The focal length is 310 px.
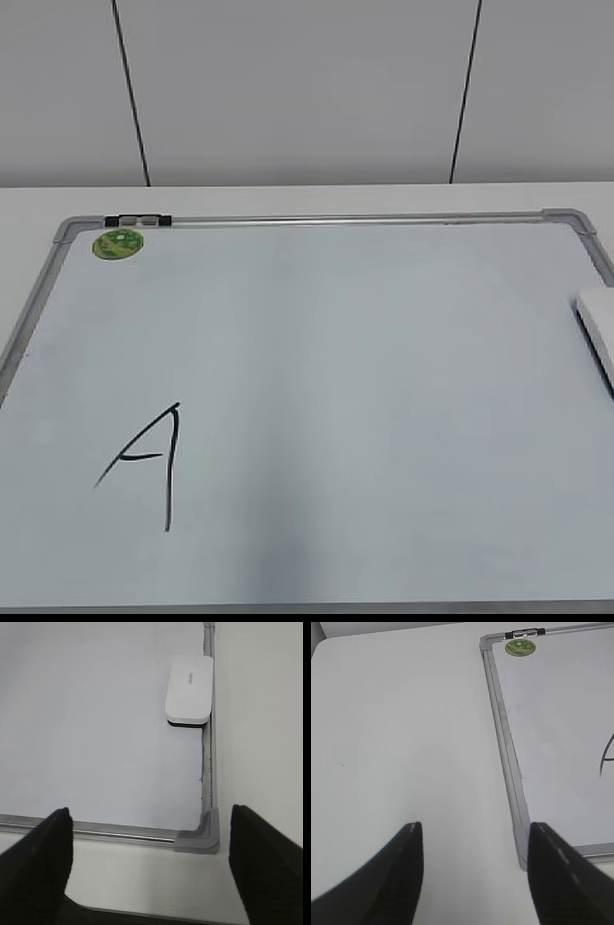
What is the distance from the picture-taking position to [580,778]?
1.287 feet

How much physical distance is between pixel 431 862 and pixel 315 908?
0.292 metres

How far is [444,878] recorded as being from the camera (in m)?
0.339

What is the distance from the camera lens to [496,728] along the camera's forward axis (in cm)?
46.2

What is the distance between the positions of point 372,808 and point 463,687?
25.8cm

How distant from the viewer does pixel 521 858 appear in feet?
1.108

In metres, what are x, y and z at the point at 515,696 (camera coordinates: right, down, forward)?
(0.084, -0.123, 0.493)

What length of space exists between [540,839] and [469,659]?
1.735ft

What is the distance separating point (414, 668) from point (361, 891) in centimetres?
55.0

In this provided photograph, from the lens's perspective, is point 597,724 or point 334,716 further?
point 334,716

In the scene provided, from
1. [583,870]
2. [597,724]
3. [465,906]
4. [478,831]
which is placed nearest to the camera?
[583,870]

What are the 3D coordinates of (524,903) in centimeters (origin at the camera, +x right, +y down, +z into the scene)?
(6.2, 13.1, 31.8)

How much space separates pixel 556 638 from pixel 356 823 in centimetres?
48.1

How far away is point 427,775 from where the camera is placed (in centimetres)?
42.4

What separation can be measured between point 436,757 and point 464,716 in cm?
9.1

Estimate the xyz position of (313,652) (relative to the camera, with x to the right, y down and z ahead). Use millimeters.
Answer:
(-316, -257, 658)

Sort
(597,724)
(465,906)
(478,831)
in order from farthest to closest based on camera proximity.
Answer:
1. (597,724)
2. (478,831)
3. (465,906)

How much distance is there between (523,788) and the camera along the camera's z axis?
0.391 metres

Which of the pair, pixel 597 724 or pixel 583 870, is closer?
pixel 583 870

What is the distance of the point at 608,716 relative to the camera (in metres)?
0.450

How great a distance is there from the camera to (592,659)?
0.531m

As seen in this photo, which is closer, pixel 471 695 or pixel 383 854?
pixel 383 854

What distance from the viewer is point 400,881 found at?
9.0cm
